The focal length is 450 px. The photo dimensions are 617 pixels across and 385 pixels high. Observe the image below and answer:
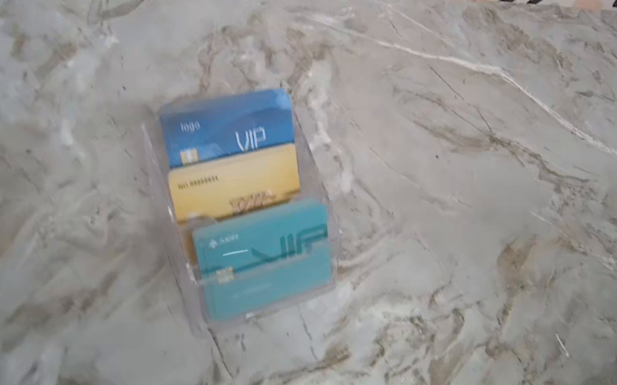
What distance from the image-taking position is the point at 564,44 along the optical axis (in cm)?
57.6

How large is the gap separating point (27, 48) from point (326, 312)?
0.30m

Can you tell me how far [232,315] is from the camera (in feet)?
0.94

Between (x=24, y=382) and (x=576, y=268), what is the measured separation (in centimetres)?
42.5

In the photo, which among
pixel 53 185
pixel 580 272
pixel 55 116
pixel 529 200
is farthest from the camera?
pixel 529 200

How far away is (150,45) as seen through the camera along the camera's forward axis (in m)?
0.40

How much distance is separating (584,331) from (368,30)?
336 mm

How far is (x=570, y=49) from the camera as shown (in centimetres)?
57.5

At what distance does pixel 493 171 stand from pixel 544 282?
10.6 centimetres

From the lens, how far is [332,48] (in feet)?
1.52

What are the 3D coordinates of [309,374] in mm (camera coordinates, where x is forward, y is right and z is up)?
(286, 0, -114)

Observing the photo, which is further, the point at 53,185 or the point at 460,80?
the point at 460,80

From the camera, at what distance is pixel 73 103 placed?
1.156 ft

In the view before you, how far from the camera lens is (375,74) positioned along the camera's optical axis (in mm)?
458

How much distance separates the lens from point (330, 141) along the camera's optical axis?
398mm

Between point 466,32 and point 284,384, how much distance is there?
1.404ft

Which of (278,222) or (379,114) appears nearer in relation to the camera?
(278,222)

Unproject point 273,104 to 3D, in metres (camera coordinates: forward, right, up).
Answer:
(0.310, -0.024, 0.053)

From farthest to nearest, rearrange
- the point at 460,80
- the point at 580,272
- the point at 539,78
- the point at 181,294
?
the point at 539,78 > the point at 460,80 > the point at 580,272 > the point at 181,294

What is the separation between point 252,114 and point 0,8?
0.806 feet

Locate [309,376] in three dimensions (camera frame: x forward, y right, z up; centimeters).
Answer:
(28.5, 0.0, -11.5)

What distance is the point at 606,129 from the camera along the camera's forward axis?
1.672 feet

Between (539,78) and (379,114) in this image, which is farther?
(539,78)
